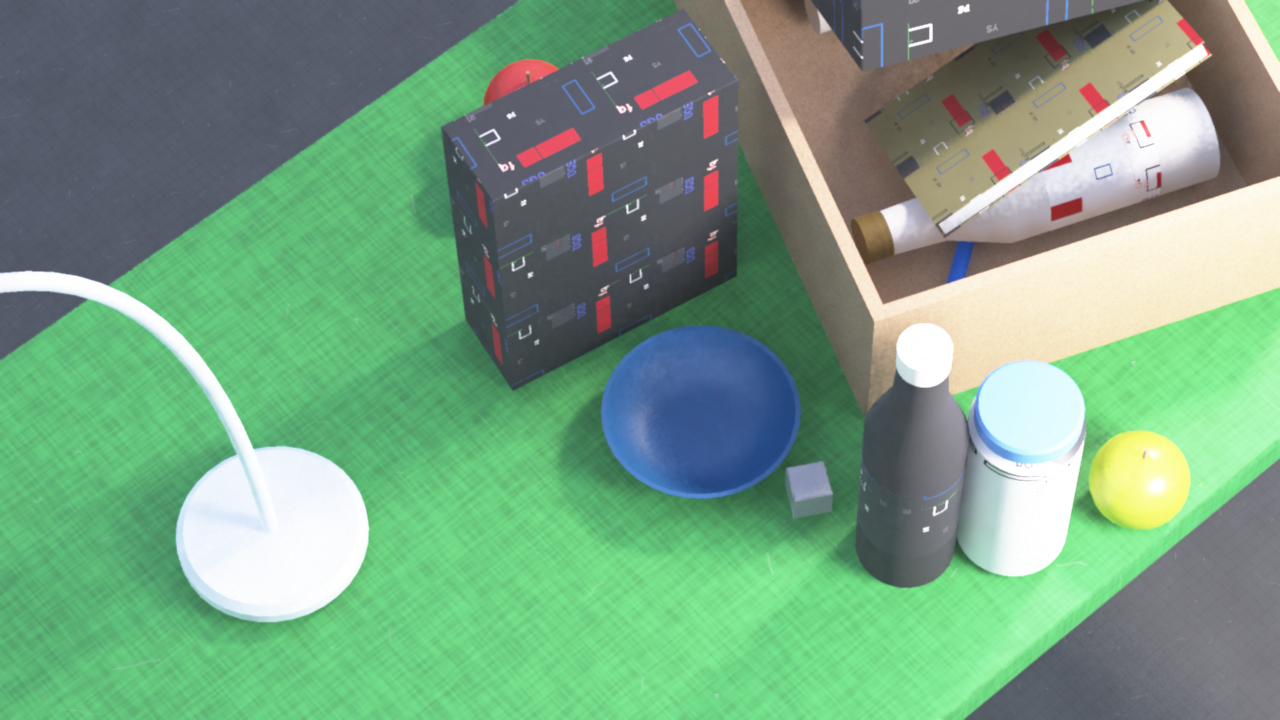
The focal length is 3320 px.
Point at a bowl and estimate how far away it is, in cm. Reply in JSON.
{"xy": [700, 411], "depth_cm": 204.8}
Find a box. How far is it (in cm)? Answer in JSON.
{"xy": [595, 197], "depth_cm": 193.4}
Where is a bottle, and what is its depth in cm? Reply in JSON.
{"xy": [1073, 184], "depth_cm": 206.2}
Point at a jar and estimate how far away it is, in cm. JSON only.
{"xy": [1021, 467], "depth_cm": 187.4}
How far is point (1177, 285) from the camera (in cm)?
203.9
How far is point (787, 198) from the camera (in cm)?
206.5
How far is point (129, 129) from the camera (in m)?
2.923
